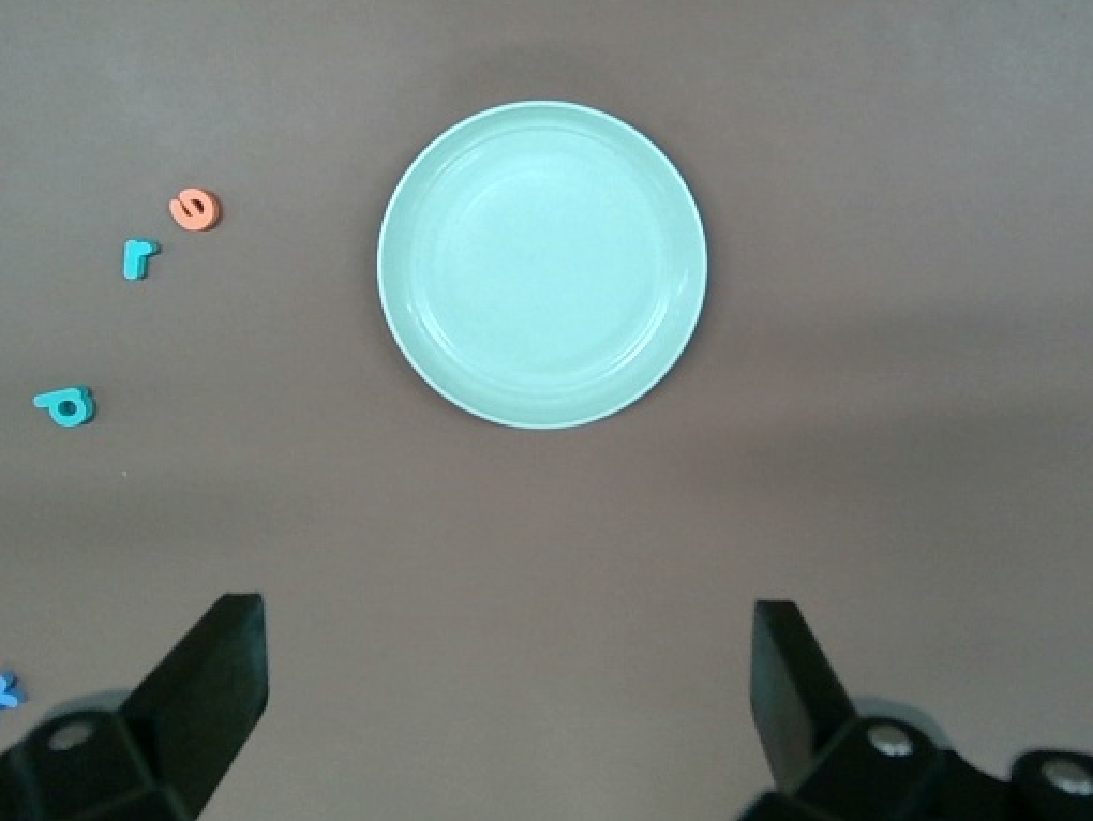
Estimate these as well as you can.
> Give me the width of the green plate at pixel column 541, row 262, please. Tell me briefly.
Looks like 20.0 centimeters.
